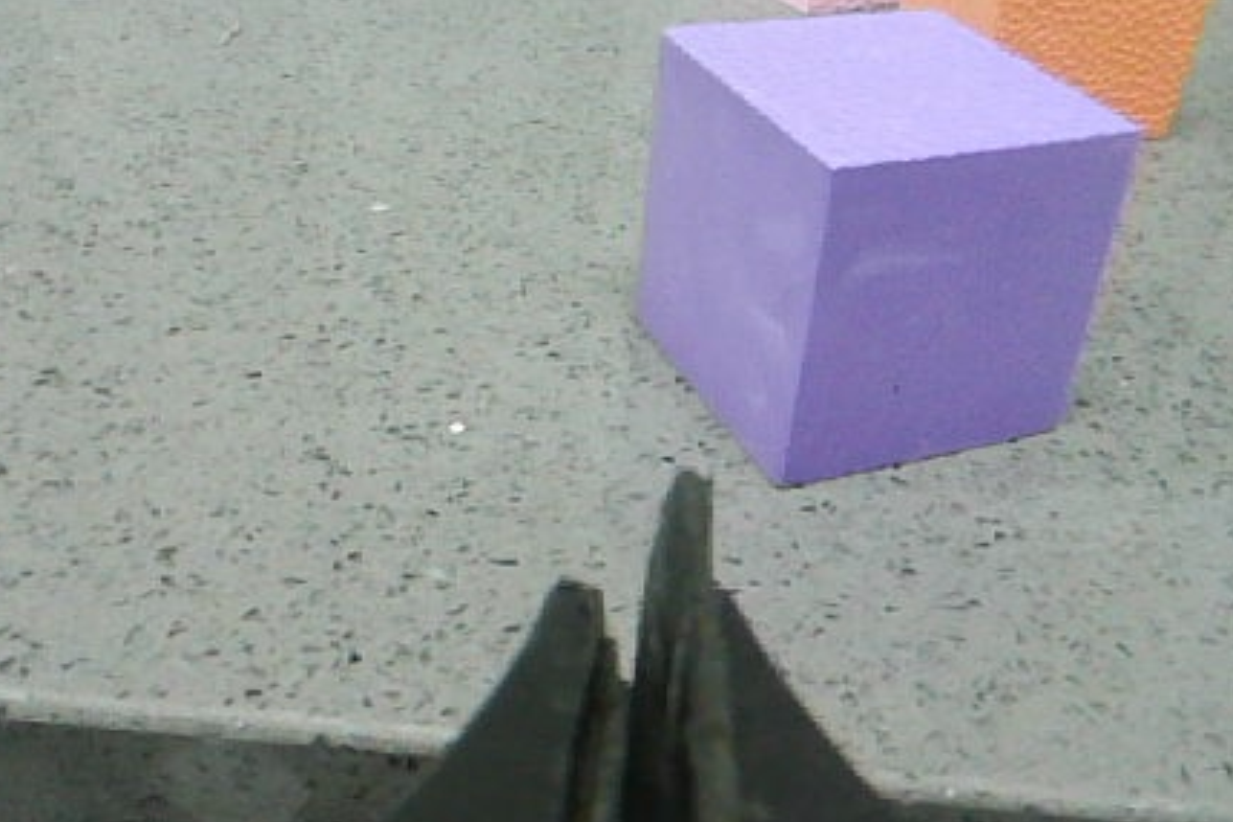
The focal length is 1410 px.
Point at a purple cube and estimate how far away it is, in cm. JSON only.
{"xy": [878, 242], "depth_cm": 21.6}
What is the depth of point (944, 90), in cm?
23.6
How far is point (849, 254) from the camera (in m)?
0.21
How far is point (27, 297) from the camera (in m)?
0.27
